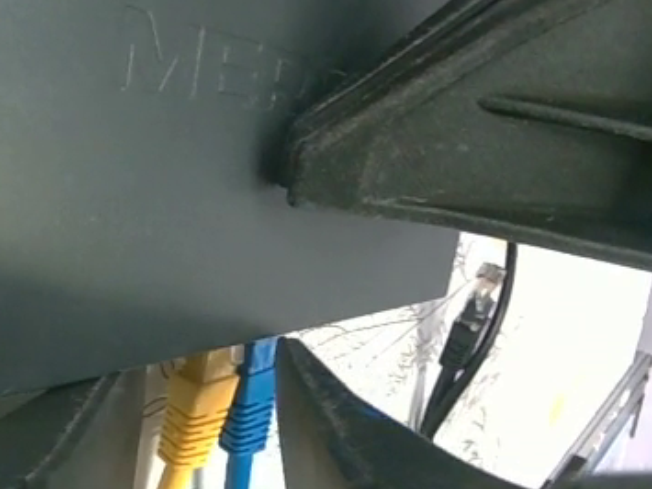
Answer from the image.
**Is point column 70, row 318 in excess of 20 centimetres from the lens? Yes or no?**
No

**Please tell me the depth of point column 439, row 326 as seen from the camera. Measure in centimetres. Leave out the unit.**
28.9

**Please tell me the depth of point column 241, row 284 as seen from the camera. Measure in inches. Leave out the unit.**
5.2

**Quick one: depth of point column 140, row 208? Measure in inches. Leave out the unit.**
4.2

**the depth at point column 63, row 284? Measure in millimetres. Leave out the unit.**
99

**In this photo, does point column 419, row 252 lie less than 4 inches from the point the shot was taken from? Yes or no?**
No

